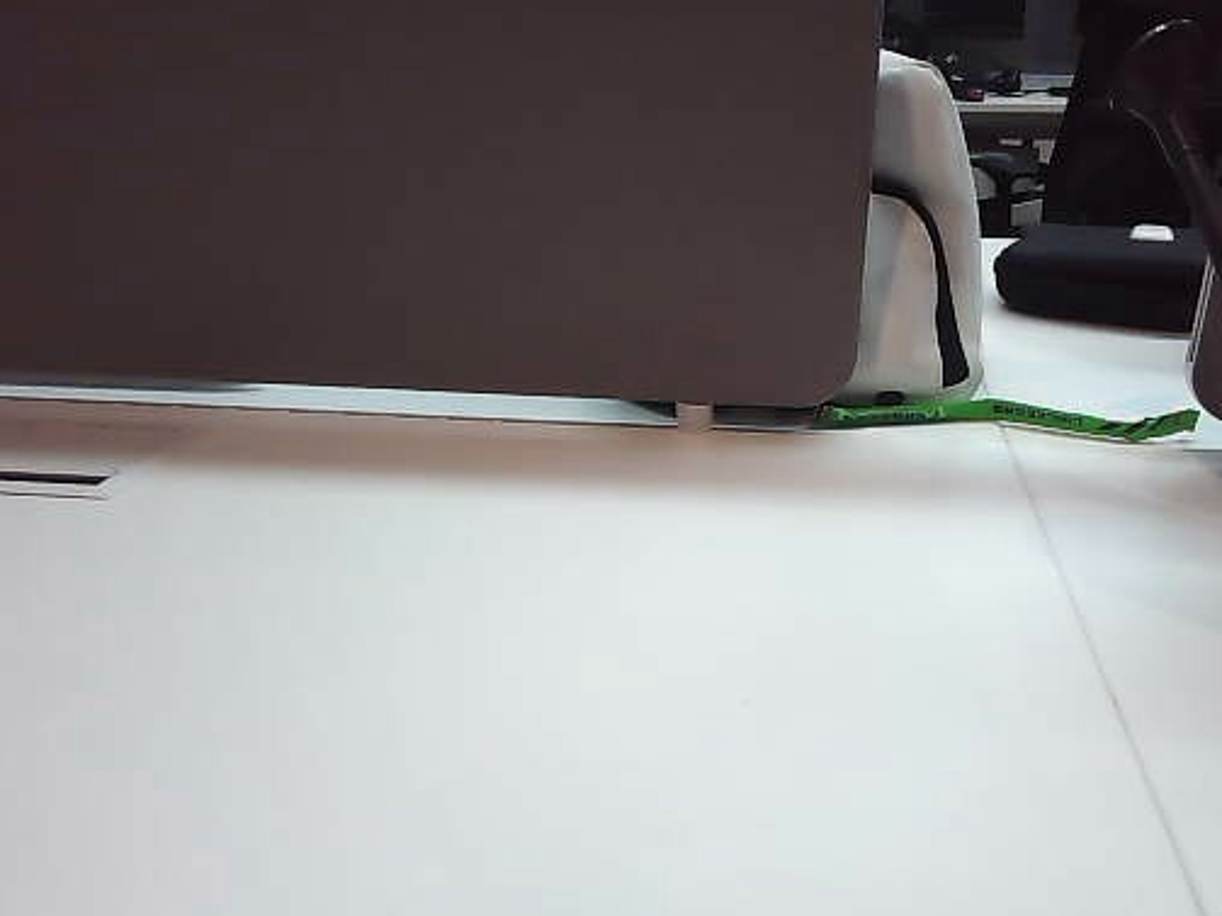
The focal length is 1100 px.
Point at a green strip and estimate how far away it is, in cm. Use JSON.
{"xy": [1014, 416], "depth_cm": 73.7}
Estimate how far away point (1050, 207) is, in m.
2.93
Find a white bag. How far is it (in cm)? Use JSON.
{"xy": [921, 278], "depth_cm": 73.0}
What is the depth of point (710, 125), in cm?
62.0
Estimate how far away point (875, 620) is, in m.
0.49
